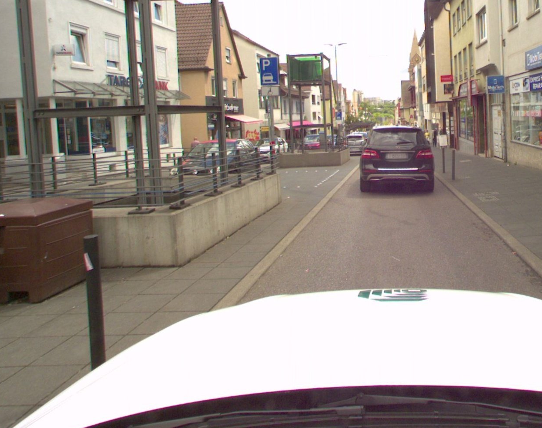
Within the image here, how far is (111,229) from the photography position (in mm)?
5642

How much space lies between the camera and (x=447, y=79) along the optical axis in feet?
84.2

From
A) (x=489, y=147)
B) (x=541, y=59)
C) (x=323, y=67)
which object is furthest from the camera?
(x=323, y=67)

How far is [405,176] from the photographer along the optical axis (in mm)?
9650

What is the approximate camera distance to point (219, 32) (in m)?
8.26

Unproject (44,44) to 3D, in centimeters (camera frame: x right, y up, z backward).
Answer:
(-804, 625, -1736)

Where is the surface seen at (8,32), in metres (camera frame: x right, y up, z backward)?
(-9.30, 6.71, -17.63)

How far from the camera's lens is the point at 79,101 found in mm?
22059

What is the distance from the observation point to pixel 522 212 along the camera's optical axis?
6.64 metres

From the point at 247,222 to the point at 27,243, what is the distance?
11.4ft

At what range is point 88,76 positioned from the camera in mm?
19380

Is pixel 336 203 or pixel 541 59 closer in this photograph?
pixel 336 203

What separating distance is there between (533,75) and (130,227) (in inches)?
471

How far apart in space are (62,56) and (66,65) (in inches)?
28.5

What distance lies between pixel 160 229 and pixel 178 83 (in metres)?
22.4

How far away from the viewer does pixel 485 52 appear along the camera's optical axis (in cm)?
1492

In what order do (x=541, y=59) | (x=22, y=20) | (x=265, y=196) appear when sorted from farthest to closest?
1. (x=541, y=59)
2. (x=265, y=196)
3. (x=22, y=20)

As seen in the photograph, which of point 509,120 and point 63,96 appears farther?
point 63,96

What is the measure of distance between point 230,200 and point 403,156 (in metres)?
4.69

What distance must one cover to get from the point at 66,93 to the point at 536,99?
56.3 feet

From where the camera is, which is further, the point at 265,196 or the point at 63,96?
the point at 63,96

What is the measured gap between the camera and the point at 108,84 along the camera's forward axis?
64.0 ft

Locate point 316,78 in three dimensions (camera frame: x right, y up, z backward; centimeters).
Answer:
(212, 646, -2021)
